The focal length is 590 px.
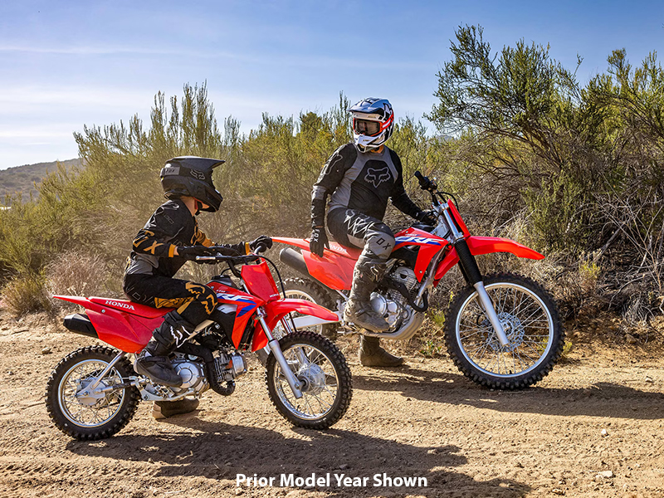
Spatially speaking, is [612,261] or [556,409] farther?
[612,261]

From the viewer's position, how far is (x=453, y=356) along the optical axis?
5.16 metres

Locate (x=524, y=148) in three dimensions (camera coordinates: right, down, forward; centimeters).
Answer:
(282, -148, 868)

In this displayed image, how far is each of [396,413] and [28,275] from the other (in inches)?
344

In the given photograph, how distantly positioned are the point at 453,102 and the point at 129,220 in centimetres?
597

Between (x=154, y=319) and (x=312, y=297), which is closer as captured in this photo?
(x=154, y=319)

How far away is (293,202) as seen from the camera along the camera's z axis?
10.1 metres

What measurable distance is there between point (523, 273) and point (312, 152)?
14.3 feet

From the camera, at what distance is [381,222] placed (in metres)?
5.39

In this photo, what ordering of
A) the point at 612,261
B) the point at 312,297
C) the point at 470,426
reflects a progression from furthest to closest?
the point at 612,261, the point at 312,297, the point at 470,426

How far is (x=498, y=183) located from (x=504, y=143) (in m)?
0.61

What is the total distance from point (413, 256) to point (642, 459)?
2.42 m

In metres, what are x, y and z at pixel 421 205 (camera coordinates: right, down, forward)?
(1.30, -0.63, 8.61)

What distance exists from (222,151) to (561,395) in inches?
298

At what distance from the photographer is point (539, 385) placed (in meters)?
5.23

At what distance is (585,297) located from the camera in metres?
6.95

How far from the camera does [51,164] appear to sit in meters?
62.5

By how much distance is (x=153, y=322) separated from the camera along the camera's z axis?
434 cm

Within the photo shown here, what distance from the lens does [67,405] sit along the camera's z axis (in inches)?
173

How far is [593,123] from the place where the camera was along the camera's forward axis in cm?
802

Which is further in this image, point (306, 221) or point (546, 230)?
point (306, 221)

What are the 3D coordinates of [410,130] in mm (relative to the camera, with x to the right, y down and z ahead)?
(1342, -2024, 10125)

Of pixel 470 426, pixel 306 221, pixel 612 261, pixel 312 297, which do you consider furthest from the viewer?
pixel 306 221
